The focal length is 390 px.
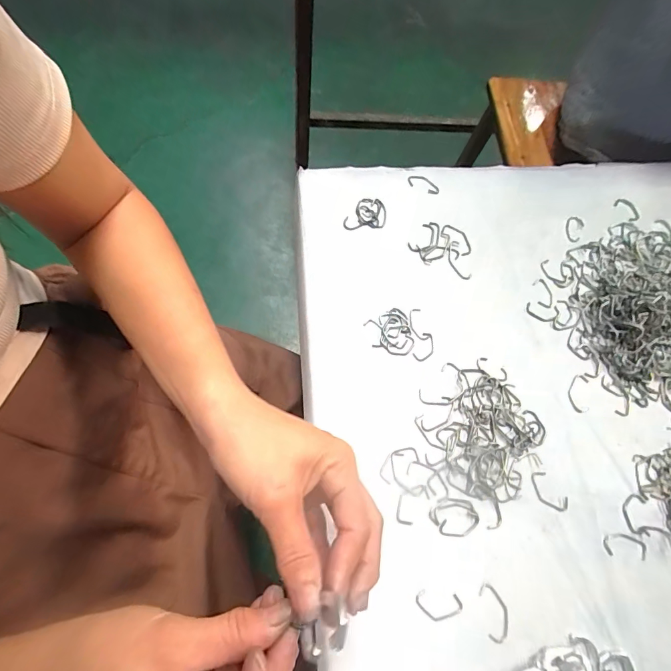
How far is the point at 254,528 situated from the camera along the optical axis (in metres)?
0.428

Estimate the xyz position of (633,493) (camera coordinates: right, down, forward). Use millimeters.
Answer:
(261, 138, 340)

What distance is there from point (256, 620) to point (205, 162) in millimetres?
1888

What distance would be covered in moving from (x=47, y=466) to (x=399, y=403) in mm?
284

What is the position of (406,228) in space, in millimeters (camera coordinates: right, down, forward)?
(78, -118, 428)

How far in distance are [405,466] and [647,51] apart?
654mm

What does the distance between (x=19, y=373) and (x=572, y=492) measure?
1.504ft

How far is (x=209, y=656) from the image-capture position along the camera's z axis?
17.5cm

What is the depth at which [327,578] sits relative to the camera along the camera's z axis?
7.40 inches

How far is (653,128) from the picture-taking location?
0.549 metres

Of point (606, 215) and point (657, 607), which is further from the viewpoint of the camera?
point (606, 215)

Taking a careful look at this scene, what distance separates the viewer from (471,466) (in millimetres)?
339

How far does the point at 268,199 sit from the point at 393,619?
151.7 centimetres

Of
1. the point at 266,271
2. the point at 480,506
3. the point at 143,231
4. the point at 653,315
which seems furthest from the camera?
the point at 266,271

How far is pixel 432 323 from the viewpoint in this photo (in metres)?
0.389

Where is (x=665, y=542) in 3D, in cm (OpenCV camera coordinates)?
(27.7, 17.4, 32.6)

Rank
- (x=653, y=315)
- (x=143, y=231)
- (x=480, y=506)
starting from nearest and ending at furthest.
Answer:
1. (x=143, y=231)
2. (x=480, y=506)
3. (x=653, y=315)

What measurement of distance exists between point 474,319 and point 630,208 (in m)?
0.253

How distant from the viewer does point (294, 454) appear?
20.5 centimetres

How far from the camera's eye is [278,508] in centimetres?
18.8

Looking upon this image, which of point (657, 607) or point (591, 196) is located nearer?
point (657, 607)

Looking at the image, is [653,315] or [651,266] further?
[651,266]

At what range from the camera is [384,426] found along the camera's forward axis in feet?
1.136
